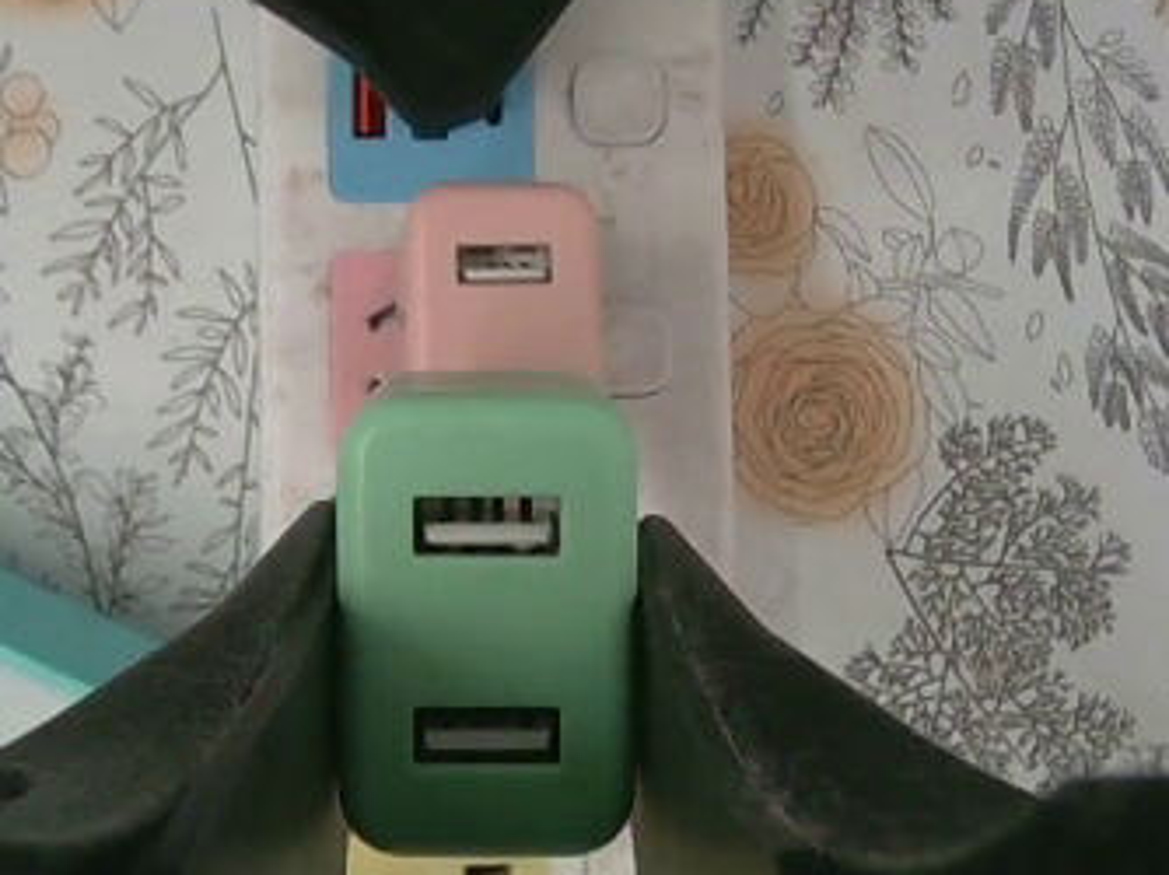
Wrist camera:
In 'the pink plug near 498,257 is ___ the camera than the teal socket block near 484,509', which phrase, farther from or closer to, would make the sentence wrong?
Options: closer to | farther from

closer to

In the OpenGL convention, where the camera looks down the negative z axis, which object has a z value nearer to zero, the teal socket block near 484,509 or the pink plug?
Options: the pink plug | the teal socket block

the teal socket block

